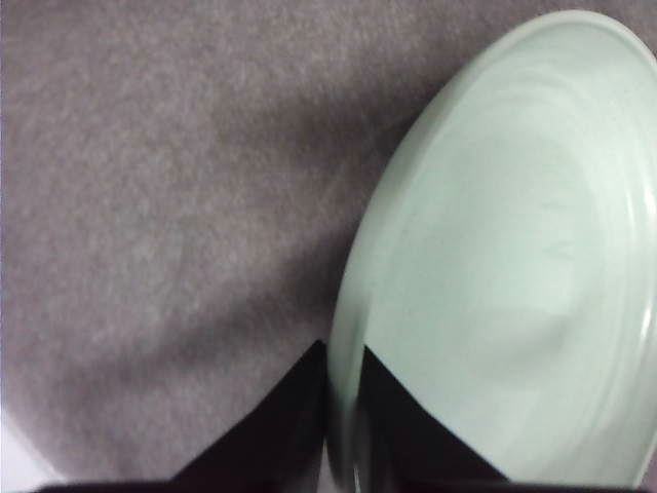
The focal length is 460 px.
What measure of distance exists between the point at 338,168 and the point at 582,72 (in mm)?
83

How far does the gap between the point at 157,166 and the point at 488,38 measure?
0.120 m

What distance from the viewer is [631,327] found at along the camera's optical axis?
205 mm

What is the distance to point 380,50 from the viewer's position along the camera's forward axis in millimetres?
151

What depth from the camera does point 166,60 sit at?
135 mm

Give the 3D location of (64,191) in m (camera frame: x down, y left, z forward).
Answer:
(-0.015, 0.078, 0.134)

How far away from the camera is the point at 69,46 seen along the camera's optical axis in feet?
0.415

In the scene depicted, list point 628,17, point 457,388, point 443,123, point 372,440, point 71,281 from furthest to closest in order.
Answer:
point 628,17 > point 457,388 > point 71,281 > point 443,123 > point 372,440

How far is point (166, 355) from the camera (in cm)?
15.3

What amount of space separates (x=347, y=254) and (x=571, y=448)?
0.441 feet

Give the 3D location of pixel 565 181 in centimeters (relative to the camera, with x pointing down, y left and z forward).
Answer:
(-2.3, -8.1, 16.5)

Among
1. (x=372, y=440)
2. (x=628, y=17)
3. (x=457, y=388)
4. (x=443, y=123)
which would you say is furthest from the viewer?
(x=628, y=17)

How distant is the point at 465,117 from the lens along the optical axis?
13.0 centimetres

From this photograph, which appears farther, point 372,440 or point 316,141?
point 316,141

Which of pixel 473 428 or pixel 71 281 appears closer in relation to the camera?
pixel 71 281

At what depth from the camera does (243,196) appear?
0.488 feet

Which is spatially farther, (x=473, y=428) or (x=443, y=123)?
(x=473, y=428)

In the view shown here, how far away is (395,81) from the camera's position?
6.09 inches

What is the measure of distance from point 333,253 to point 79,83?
0.299ft

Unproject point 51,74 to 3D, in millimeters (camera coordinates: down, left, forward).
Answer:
(-46, 78, 127)

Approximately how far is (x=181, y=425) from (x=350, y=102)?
4.87 inches

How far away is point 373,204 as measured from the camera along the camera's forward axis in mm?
106

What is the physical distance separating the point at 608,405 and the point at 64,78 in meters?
0.240
